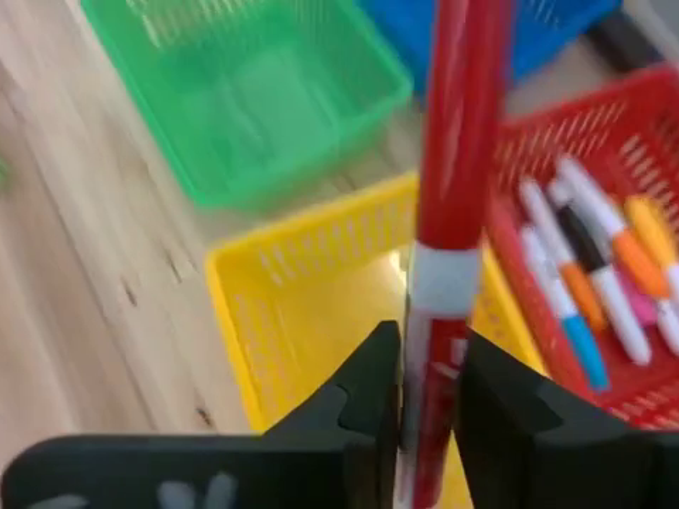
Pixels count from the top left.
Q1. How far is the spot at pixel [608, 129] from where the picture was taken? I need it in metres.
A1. Approximately 0.229 metres

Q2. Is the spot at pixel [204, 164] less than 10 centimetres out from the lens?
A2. No

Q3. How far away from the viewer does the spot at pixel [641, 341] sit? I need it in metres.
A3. Approximately 0.211 metres

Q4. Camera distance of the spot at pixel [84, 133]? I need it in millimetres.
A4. Approximately 282 millimetres

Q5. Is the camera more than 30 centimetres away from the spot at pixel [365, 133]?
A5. No

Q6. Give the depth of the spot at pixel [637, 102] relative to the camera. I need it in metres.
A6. Approximately 0.212 metres

